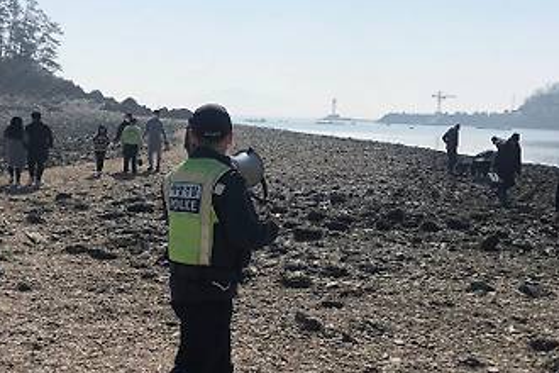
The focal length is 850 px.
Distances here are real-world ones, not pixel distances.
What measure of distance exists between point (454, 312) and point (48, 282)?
5478mm

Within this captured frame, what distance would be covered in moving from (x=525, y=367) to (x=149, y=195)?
14.8 meters

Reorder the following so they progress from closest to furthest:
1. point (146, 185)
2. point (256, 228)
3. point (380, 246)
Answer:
point (256, 228)
point (380, 246)
point (146, 185)

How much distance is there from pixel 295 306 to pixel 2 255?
5394mm

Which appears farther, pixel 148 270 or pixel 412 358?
pixel 148 270

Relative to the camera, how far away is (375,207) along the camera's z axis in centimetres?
2121

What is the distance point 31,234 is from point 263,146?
36396 mm

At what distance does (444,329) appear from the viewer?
9632 millimetres

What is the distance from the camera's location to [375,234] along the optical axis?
55.1 feet

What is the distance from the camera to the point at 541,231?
59.7 feet

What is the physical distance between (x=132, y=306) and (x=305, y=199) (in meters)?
12.9

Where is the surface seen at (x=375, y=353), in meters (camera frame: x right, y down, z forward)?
(0.98, 1.70, 8.56)

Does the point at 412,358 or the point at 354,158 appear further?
the point at 354,158

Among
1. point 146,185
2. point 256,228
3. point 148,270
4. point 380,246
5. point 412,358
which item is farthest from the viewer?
point 146,185

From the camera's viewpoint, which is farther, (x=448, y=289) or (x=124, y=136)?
(x=124, y=136)

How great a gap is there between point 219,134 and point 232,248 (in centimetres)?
72

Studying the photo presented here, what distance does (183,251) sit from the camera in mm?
5293

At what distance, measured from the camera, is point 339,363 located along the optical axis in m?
8.15

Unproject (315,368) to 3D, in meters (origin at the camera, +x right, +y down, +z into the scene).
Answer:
(0.35, 1.73, 7.97)

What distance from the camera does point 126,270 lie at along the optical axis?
1261 cm

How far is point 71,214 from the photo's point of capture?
18.4 meters

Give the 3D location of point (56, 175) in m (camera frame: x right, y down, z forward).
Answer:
(-7.15, -0.35, 27.32)

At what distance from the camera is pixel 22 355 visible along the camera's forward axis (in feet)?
26.8
